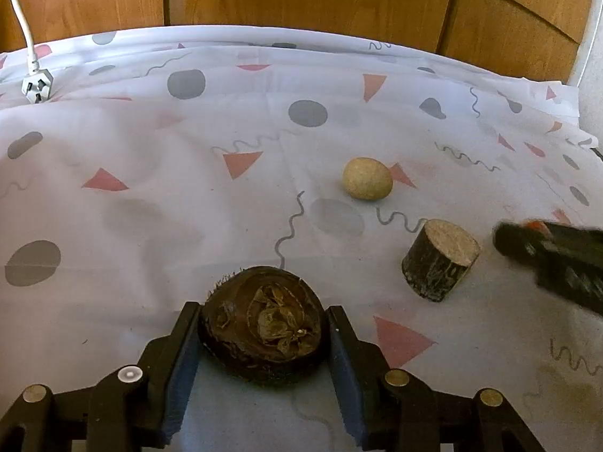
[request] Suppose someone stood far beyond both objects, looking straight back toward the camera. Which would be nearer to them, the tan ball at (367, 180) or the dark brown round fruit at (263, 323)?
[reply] the tan ball
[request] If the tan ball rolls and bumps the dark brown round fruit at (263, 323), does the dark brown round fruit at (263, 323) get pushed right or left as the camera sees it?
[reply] left
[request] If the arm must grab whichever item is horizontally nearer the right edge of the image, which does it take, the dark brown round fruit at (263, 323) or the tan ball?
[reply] the tan ball
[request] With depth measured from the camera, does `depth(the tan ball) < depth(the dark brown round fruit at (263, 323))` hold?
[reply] no
